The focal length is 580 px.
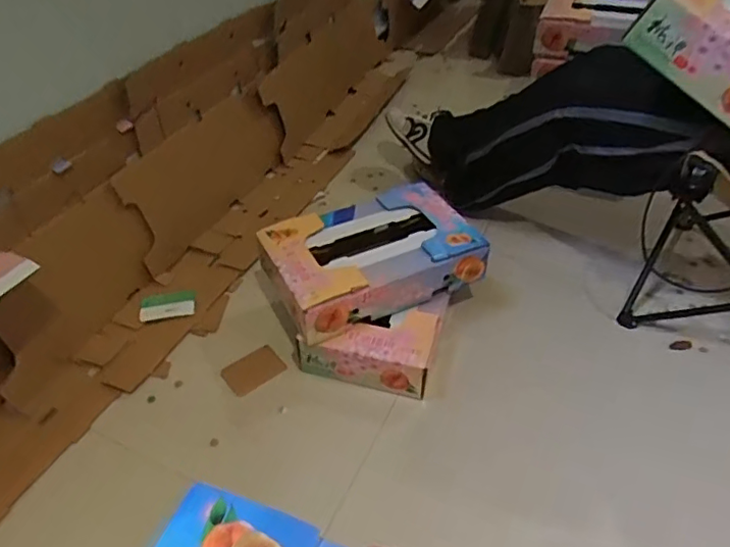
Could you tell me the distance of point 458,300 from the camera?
128.1 cm

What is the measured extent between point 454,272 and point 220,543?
856mm

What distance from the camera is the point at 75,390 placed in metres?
1.109

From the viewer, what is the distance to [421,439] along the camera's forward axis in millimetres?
1092

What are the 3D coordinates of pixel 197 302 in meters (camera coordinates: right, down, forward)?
(-0.369, 0.064, 1.281)

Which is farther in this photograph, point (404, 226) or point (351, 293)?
point (404, 226)

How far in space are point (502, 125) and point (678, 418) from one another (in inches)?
28.67

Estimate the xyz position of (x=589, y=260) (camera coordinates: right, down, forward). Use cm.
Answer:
(53.4, -3.0, 138.3)

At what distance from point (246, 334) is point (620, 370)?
785 millimetres

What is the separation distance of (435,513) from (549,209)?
83.7cm

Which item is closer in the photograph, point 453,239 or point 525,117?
point 453,239

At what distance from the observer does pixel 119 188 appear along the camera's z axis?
4.016ft

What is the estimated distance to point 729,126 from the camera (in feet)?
2.950

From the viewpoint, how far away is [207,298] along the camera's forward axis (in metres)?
1.291

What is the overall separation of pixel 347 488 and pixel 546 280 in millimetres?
669

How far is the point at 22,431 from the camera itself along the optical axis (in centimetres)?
103.9

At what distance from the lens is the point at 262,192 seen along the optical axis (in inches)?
60.46

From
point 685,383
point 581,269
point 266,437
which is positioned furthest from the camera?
point 581,269

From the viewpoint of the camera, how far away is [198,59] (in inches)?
51.18

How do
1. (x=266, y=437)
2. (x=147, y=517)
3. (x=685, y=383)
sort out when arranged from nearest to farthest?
1. (x=147, y=517)
2. (x=266, y=437)
3. (x=685, y=383)

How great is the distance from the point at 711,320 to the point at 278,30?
127.5cm

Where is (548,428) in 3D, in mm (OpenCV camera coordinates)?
(366, 309, 1165)

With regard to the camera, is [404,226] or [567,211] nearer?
[404,226]
